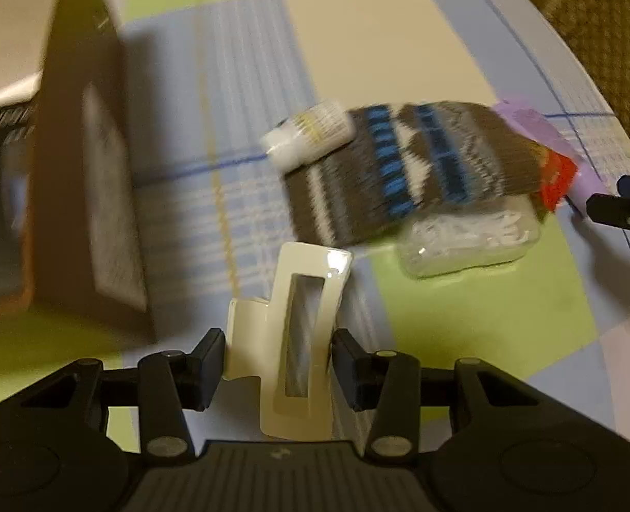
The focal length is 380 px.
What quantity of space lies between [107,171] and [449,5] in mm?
332

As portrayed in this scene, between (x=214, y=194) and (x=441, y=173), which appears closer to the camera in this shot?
(x=441, y=173)

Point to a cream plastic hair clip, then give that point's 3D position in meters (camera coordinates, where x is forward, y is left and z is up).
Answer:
(299, 329), at (0.178, 0.007, -0.034)

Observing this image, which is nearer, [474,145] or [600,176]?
[474,145]

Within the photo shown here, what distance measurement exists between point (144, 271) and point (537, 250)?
0.790 feet

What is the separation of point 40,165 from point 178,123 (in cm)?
14.7

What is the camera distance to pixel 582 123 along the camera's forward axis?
0.868 ft

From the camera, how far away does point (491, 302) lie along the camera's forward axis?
0.680 feet

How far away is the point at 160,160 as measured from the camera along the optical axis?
0.219 metres

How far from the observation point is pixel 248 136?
0.229 metres

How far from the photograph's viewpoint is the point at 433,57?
0.874ft

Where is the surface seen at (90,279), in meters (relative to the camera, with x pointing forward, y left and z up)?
(0.118, 0.078, -0.009)

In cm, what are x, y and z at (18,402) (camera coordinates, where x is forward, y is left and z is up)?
(6.1, 6.4, -3.3)

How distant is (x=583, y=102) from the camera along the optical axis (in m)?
0.274

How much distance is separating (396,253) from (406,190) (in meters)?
0.047

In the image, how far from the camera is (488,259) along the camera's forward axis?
203 millimetres

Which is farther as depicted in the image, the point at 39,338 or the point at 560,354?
the point at 560,354

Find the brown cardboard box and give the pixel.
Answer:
[84,149]

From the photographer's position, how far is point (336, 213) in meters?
0.192
